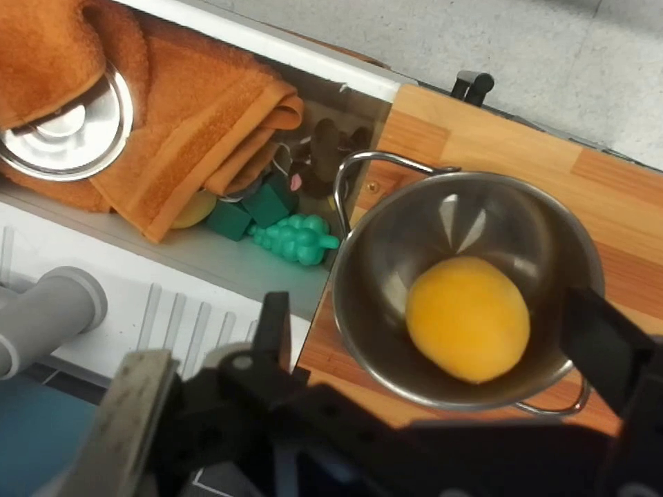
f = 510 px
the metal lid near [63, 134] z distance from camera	38.1 centimeters
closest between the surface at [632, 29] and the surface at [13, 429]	The surface at [13, 429]
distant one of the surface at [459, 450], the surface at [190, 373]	The surface at [190, 373]
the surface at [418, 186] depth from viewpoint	26.4 centimeters
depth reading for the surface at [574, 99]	82.2 centimeters
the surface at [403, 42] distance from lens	84.0 centimeters
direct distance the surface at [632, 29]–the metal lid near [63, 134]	81.4 centimeters
